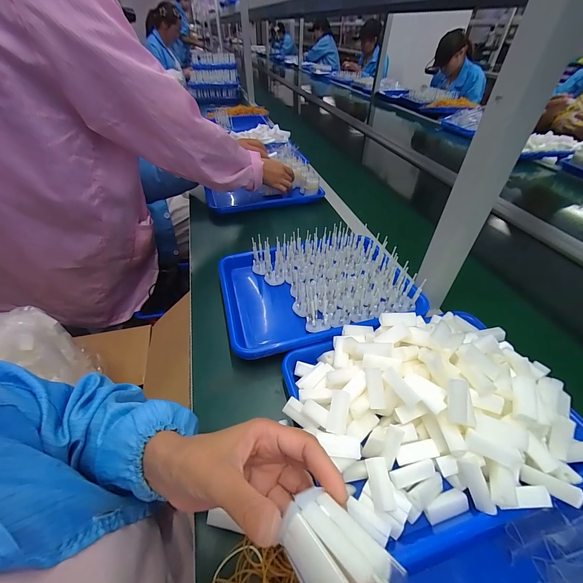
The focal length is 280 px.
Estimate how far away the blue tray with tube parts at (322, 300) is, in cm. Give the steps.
Edge pixels: (224, 315), (407, 265)
True size ≈ 33.8 cm
Size in the image = √((407 - 224)² + (315 - 265)²) = 190 px
Distance = focal length · true size / size in the image = 280 · 33.8 / 190 = 49.8 cm
